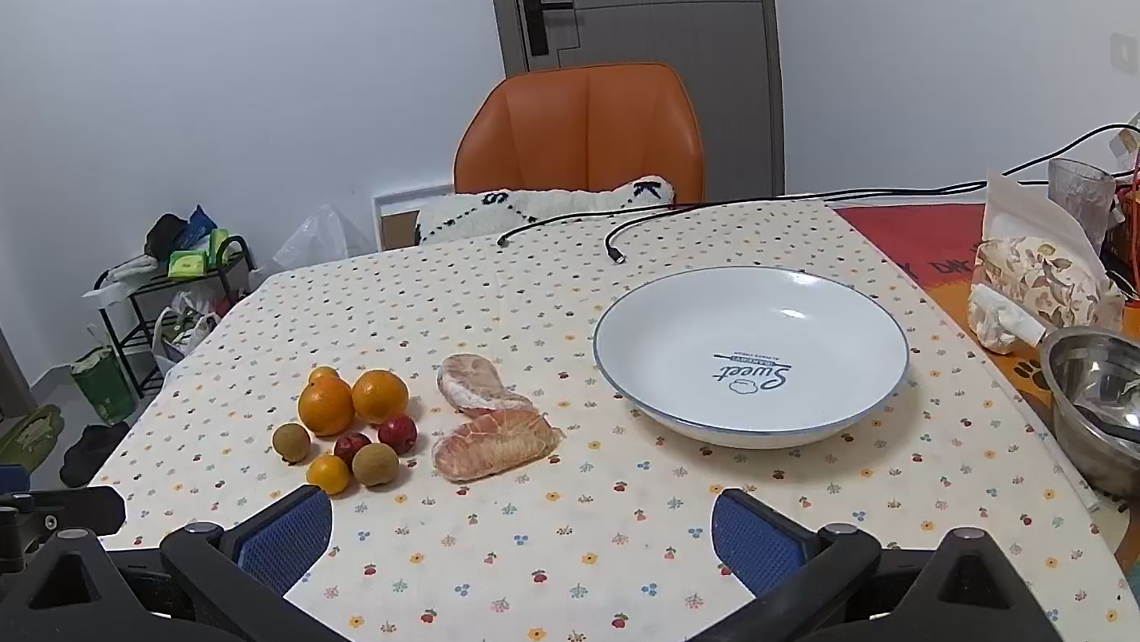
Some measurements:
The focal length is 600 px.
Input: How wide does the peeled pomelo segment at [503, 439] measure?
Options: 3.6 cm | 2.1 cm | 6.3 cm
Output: 3.6 cm
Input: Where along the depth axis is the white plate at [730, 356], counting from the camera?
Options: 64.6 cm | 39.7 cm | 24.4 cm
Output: 39.7 cm
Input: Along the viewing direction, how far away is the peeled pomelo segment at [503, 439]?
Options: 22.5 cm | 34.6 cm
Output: 34.6 cm
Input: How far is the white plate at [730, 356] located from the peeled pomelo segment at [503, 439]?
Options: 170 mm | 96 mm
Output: 170 mm
